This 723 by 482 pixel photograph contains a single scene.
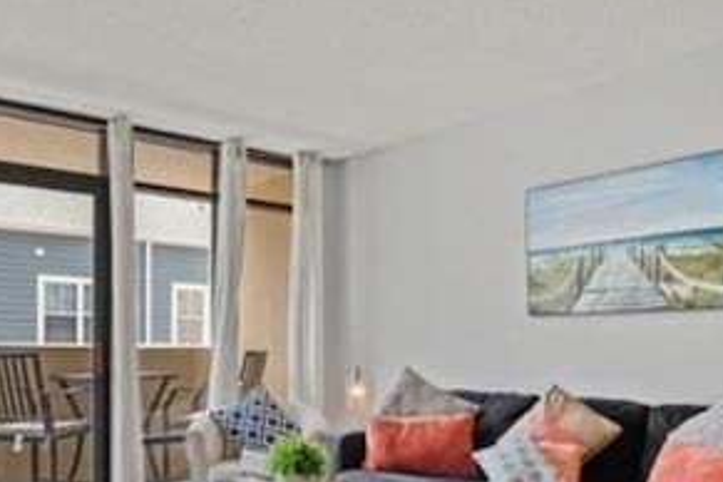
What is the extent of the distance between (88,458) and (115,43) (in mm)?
2568

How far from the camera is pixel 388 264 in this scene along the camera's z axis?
18.0 feet

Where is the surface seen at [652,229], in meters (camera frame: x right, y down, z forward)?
(1.38, -0.03, 4.11)

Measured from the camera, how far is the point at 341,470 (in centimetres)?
413

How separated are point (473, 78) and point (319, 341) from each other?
7.09 ft

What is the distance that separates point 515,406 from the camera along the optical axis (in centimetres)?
428

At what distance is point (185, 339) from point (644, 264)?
300 cm

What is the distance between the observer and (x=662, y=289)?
4.04 metres

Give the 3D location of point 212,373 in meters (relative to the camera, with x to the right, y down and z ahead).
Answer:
(-0.97, 0.86, 5.02)

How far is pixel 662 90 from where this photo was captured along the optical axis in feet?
13.7

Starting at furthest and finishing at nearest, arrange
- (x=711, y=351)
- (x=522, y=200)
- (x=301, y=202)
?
1. (x=301, y=202)
2. (x=522, y=200)
3. (x=711, y=351)

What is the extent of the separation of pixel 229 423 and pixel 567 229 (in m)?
2.13

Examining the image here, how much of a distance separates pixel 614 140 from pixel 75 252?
3.11m

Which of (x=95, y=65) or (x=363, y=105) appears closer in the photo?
(x=95, y=65)

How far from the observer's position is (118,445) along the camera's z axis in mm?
4421

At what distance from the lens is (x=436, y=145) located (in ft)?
17.4

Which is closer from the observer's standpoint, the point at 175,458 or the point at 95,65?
the point at 95,65

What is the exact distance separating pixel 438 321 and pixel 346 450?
1.23 meters

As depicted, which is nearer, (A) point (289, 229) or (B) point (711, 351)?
(B) point (711, 351)

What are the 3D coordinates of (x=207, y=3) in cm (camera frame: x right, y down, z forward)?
(-63, -94, 330)

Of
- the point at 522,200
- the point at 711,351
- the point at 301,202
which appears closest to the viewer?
the point at 711,351

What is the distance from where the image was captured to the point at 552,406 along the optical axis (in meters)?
3.86

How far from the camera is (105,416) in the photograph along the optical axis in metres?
4.58
